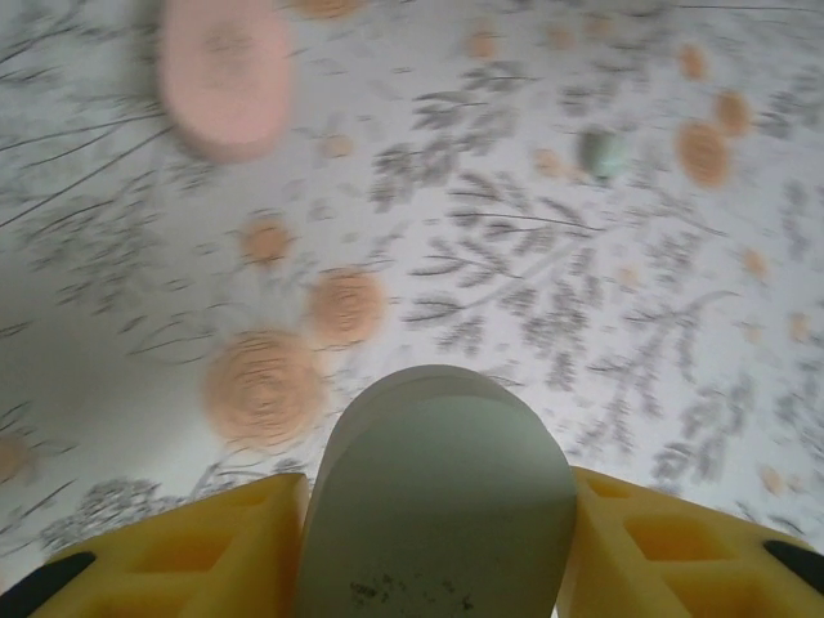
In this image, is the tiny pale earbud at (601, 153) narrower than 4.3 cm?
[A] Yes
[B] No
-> [A]
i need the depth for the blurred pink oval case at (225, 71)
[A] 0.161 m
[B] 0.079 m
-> [A]
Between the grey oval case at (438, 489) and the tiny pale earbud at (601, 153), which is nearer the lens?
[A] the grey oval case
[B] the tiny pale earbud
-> [A]
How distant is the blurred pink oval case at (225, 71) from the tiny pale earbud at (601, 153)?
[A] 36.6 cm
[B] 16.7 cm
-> [B]
